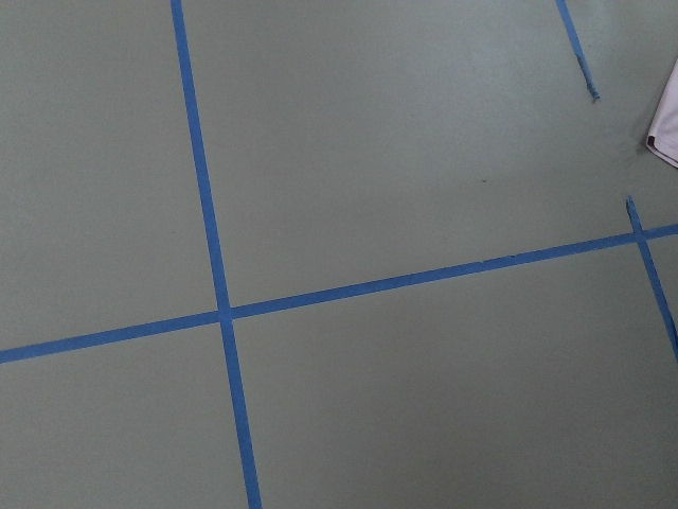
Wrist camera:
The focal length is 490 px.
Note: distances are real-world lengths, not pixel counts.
Input: Could you work out the distance between pixel (521,329) and pixel (449,35)?
Output: 11.9 inches
Input: So how far away from us is pixel (449,35) in this picture?
Output: 19.9 inches
Input: Checking: how far is pixel (528,391) from my camera right now?
Output: 17.1 inches
Input: Range to pixel (626,179)?
Output: 19.5 inches
Input: Could you estimate how far pixel (521,329) is from the camera?
Output: 17.6 inches
Input: Pixel (541,273) — depth?
Output: 18.2 inches
